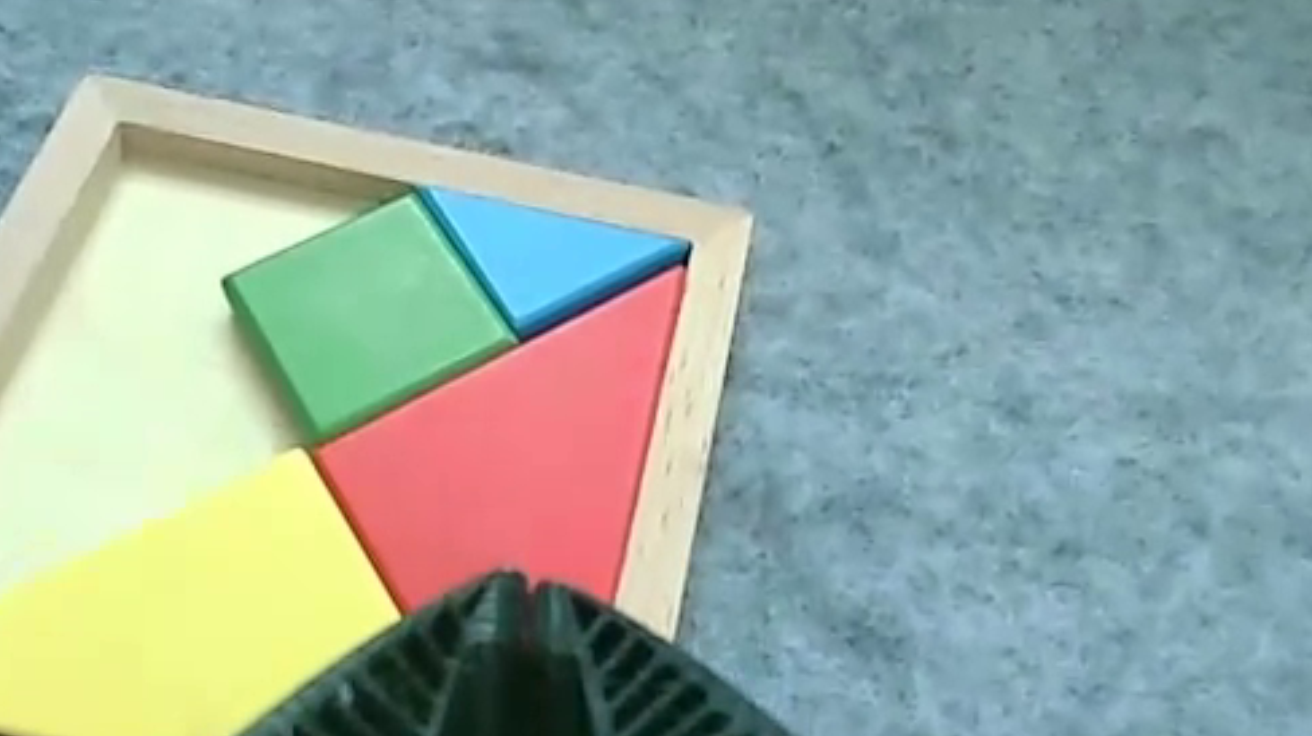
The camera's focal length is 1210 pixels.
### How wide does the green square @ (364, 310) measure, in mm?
roughly 35 mm

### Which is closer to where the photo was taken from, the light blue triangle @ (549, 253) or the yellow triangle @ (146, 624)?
the yellow triangle

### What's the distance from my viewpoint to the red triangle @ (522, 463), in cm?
roughly 18.1 cm

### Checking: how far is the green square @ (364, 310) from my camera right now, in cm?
roughly 19.2 cm

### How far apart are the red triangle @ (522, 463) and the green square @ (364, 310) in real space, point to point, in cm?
roughly 3.7 cm

